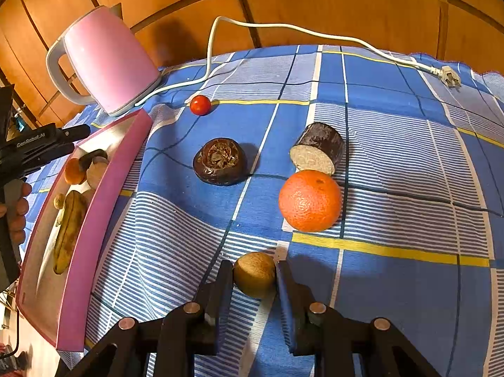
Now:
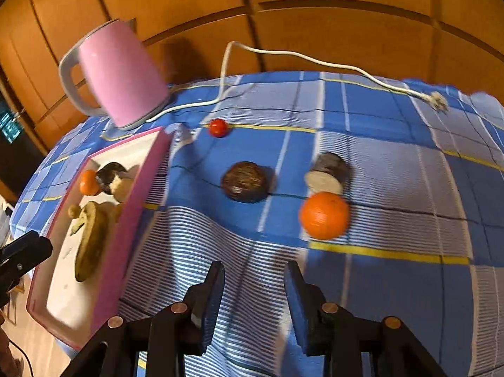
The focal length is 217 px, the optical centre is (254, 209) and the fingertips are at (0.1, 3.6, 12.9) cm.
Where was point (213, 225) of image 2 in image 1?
[178, 212]
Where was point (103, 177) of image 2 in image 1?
[85, 165]
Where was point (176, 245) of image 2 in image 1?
[139, 235]
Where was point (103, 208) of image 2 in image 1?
[84, 196]
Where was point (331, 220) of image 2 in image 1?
[316, 205]
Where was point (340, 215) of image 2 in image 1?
[330, 200]
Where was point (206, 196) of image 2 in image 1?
[176, 180]
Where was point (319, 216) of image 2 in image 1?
[300, 200]
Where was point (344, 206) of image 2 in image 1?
[337, 188]
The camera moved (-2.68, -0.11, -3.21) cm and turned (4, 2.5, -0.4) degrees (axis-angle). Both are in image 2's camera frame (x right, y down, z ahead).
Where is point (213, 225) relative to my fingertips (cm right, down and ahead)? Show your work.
Same point in image 1: (178, 212)
Lens distortion: small
Without the rotation = (178, 212) rotated by (-4, -2.5, 0.4) degrees = (167, 227)
Disparity in x = 167 - 213 = -46 px
Pixels from centre = 167 - 254 = -87 px
Depth = (focal length * move right - pixels from centre * move ahead) / disparity = (217 * (-2.68) - (-87) * (-3.21)) / (-46) = (-581.56 - 279.27) / (-46) = -860.83 / (-46) = 18.7 cm
Right of the camera = (x - centre x) * depth / focal length = (213 - 254) * 18.7 / 217 = -3.5 cm
Down from the camera = (y - centre y) * depth / focal length = (225 - 209) * 18.7 / 217 = 1.4 cm
From the fingertips = (right, down, depth) - fingertips = (-3.5, 1.4, 18.7) - (0.1, 3.6, 12.9) = (-3.6, -2.2, 5.8) cm
Is that point where the fingertips would close? no
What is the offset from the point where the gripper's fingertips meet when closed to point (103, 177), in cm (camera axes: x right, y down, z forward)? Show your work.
Same point in image 1: (85, 165)
Lens distortion: too large to triangulate
Depth ≈ 23.7 cm
Right of the camera ≈ -20.3 cm
Down from the camera ≈ -4.3 cm
From the fingertips = (right, down, depth) - fingertips = (-20.3, -4.3, 23.7) - (0.1, 3.6, 12.9) = (-20.4, -7.9, 10.8) cm
Is that point where the fingertips would close? no
